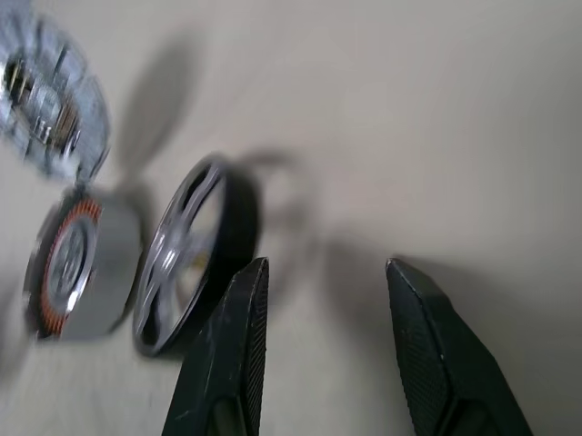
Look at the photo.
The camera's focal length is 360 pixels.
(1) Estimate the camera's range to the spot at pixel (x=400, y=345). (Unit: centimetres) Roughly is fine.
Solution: 8 centimetres
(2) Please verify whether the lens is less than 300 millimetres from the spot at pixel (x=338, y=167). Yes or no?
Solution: Yes
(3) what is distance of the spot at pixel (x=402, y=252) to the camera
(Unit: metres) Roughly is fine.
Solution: 0.10 metres
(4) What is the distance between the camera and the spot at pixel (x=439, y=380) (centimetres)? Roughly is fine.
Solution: 6 centimetres
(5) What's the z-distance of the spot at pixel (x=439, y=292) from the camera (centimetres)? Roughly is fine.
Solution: 8 centimetres
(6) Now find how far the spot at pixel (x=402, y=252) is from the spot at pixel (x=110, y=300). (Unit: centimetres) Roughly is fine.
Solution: 15 centimetres
